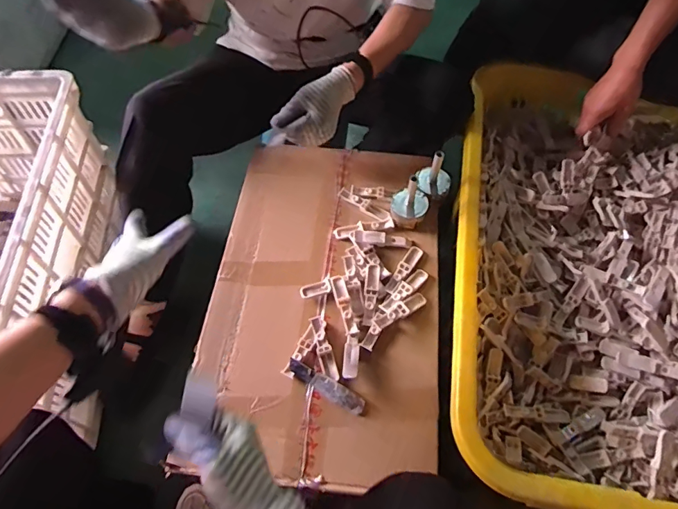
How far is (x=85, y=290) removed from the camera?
481 millimetres

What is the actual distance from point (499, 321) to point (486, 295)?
50 millimetres

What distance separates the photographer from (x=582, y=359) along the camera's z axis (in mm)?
807

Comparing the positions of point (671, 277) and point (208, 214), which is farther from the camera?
point (208, 214)

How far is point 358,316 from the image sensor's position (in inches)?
29.57

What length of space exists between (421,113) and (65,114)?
71.5cm

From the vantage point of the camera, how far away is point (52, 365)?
43.4cm

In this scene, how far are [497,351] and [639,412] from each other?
25.3 cm

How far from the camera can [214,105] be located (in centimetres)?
99.7

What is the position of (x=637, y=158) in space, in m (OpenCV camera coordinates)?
(0.645, -0.207, 1.000)

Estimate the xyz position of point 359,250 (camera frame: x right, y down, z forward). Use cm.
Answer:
(3.6, -0.7, 81.5)

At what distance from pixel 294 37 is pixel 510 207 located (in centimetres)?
58.5

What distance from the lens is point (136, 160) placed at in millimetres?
922

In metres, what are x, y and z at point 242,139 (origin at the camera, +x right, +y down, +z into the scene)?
(-0.229, -0.276, 1.105)

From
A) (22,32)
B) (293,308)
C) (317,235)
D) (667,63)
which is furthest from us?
(22,32)

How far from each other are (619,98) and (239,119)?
793 millimetres

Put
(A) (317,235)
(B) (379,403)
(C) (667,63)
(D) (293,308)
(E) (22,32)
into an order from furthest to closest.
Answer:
(E) (22,32) > (C) (667,63) > (A) (317,235) > (D) (293,308) > (B) (379,403)

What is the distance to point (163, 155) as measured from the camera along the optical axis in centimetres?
95.4

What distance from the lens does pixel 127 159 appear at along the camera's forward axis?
0.91 metres

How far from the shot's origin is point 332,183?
0.90m

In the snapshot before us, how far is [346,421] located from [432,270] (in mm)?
303

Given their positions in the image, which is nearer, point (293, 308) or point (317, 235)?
point (293, 308)

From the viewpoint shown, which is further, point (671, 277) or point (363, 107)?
point (363, 107)
